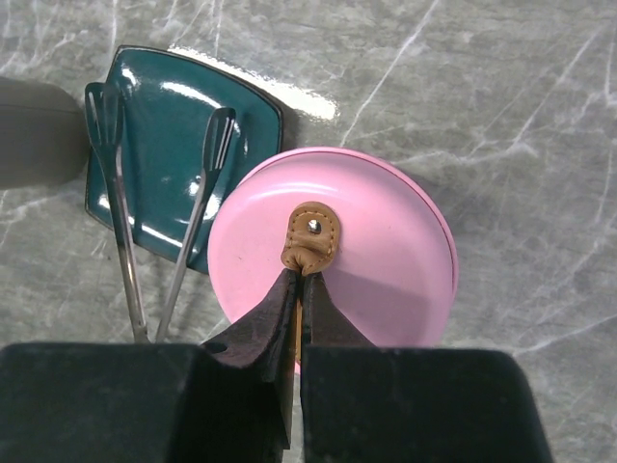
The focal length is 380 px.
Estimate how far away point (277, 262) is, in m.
0.153
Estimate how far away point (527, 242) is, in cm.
31.9
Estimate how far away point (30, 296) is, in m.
0.455
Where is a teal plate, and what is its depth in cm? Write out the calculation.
Location: (172, 92)
Opposite edges: (136, 244), (212, 67)
Size in pixels = sqrt((212 - 136)^2 + (244 - 67)^2) = 193 px
Real size: about 18.8 cm
Depth = focal length * real size / size in pixels = 380 * 18.8 / 193 = 37.0 cm
